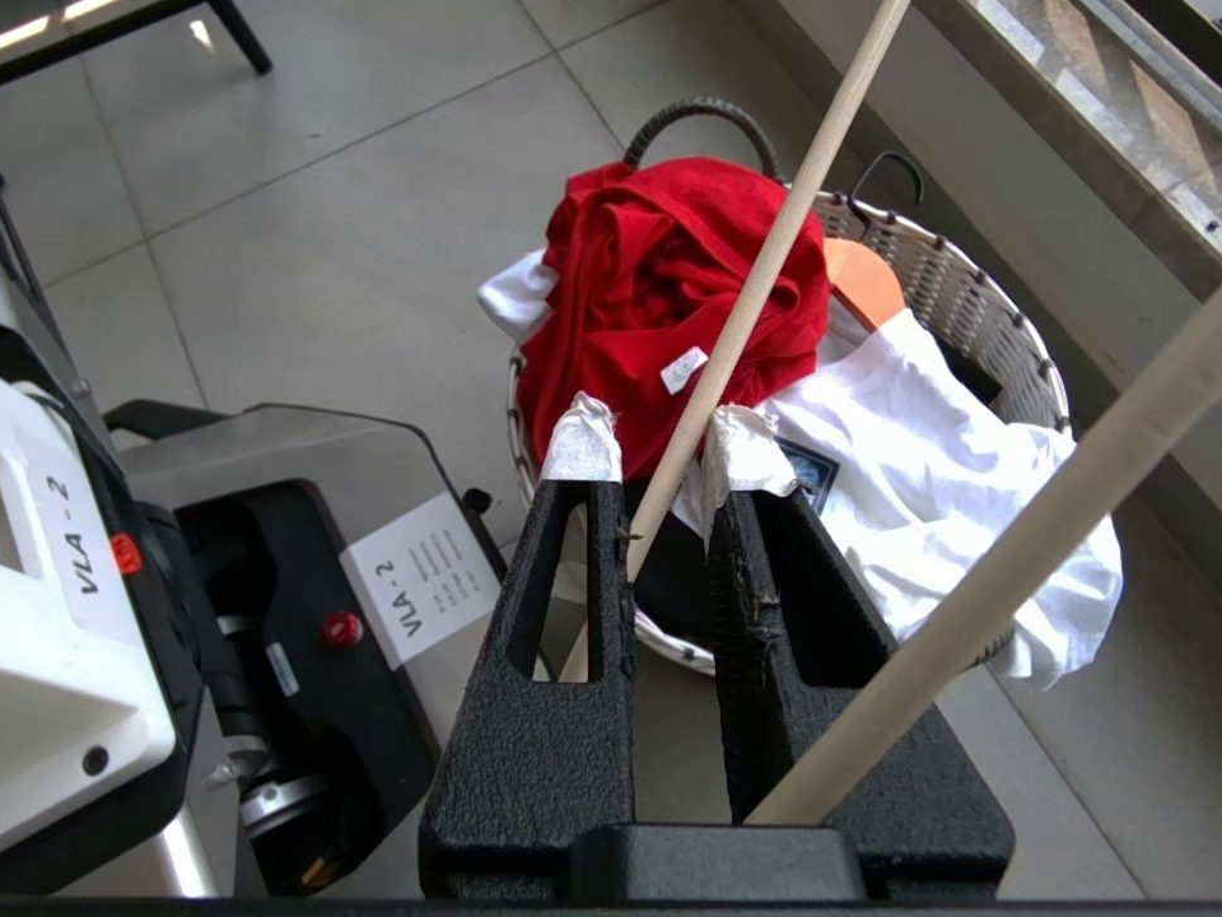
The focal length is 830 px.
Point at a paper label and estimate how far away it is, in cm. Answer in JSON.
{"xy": [420, 575], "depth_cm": 61.4}
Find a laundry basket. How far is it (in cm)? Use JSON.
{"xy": [964, 310], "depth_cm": 58.0}
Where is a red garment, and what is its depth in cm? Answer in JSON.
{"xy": [658, 231], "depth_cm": 49.9}
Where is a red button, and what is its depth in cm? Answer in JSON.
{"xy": [341, 625], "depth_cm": 60.7}
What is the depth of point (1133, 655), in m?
0.777
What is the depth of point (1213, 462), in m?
0.716
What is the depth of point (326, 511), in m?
0.646
